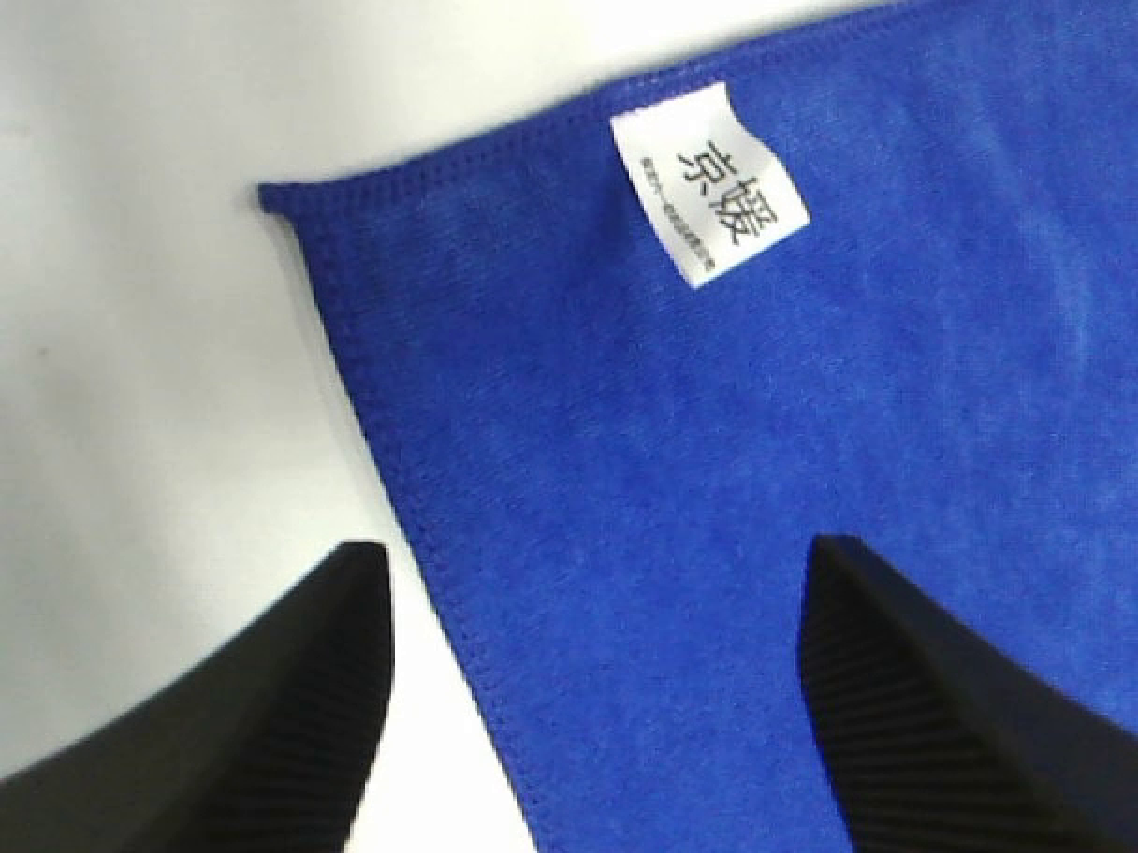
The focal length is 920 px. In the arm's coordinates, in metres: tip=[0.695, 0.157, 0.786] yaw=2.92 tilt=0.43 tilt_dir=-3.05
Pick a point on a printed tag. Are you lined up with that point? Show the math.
Printed tag: pixel (712, 189)
Going straight down, the gripper lands at: (468, 466)
Error right in the picture ≈ 0.045 m
Error up in the picture ≈ 0.051 m
Picture right, in the arm's axes = (cos(yaw), sin(yaw)) = (cos(2.92), sin(2.92)) = (-0.976, 0.220)
Picture up, in the arm's axes = (-sin(yaw), cos(yaw)) = (-0.220, -0.976)
Move = error right × picture right + error up × picture up = 0.045 × (-0.976, 0.220) + 0.051 × (-0.220, -0.976) = (-0.055, -0.040) m
Goal = tip + move = (0.695, 0.157) + (-0.055, -0.040) = (0.640, 0.117) m
Length of the move = √((-0.055)² + (-0.040)²) = 0.068 m
Lined up (within 0.02 m)? 0.068 ≥ 0.02, so no
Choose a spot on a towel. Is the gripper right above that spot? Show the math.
Towel: pixel (805, 442)
Going straight down, the gripper lands at: (468, 466)
Error right in the picture ≈ 0.077 m
Error up in the picture ≈ -0.004 m
Picture right, in the arm's axes = (cos(yaw), sin(yaw)) = (cos(2.92), sin(2.92)) = (-0.976, 0.220)
Picture up, in the arm's axes = (-sin(yaw), cos(yaw)) = (-0.220, -0.976)
Move = error right × picture right + error up × picture up = 0.077 × (-0.976, 0.220) + (-0.004) × (-0.220, -0.976) = (-0.074, 0.021) m
Goal = tip + move = (0.695, 0.157) + (-0.074, 0.021) = (0.621, 0.178) m
Length of the move = √((-0.074)² + 0.021²) = 0.077 m
Lined up (within 0.02 m)? 0.077 ≥ 0.02, so no
